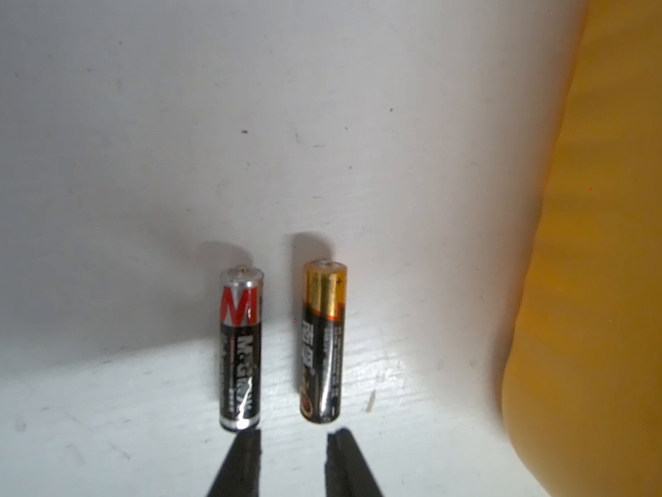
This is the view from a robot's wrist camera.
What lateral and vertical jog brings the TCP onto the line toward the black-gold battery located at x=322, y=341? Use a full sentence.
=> The horizontal and vertical correction to target the black-gold battery located at x=322, y=341 is 8 mm right and 8 mm up.
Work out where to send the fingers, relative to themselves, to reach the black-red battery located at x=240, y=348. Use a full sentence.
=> My fingers reach the black-red battery located at x=240, y=348 once I move 17 mm left, 9 mm up and 23 mm forward.
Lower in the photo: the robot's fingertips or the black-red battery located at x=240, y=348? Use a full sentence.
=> In the photo, the robot's fingertips appear lower than the black-red battery located at x=240, y=348.
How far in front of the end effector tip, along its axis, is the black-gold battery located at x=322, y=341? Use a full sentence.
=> Measured along the approach axis, the fingertips are short of the black-gold battery located at x=322, y=341 by 27 mm.
